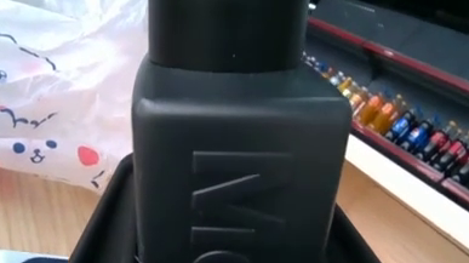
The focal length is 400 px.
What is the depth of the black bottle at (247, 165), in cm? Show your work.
True size ≈ 3.4 cm
Edges: (135, 150), (338, 178)
Apparent size = √((338 - 135)² + (178 - 150)²) = 205 px
Distance from the camera = focal length × true size / apparent size = 400 × 3.4 / 205 = 6.6 cm
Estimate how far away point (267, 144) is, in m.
0.063
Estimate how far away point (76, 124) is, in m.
0.272
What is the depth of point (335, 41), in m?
2.455
